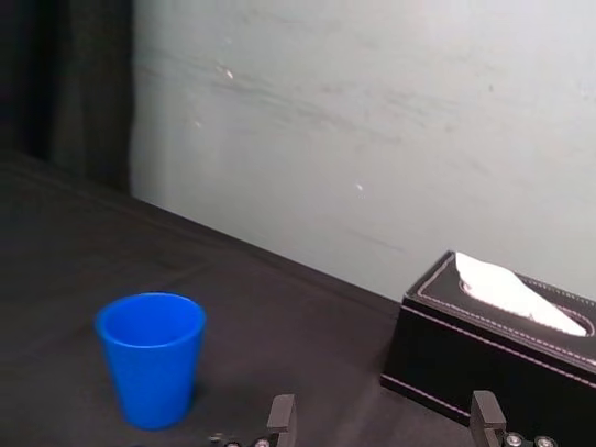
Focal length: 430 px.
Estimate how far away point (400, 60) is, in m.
0.678
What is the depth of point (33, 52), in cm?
73.7
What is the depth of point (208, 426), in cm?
31.5
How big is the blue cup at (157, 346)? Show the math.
Actual size ~ 9.6 cm
Edges: (142, 294), (179, 421)
Size in pixels = sqrt((179 - 142)**2 + (421 - 294)**2) = 132 px
